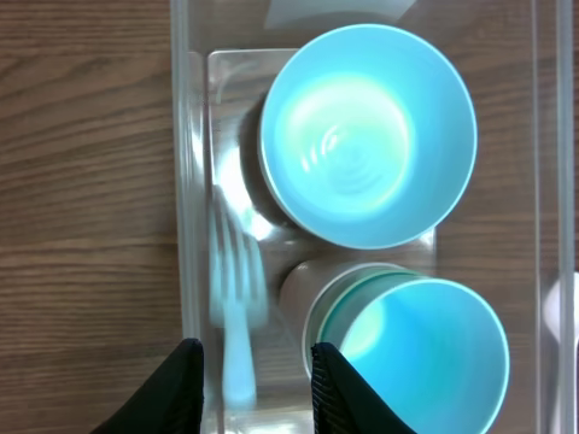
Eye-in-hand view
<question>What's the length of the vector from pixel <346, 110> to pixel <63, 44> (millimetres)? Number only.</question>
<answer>188</answer>
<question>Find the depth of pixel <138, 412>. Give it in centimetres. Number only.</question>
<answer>5.9</answer>
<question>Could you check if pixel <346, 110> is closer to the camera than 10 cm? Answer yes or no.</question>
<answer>no</answer>
